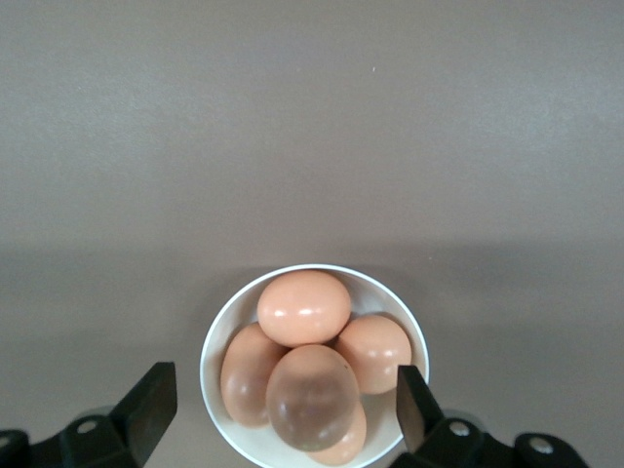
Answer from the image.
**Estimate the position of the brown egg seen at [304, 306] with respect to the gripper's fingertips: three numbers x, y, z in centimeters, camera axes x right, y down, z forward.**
(0.6, -2.4, 2.5)

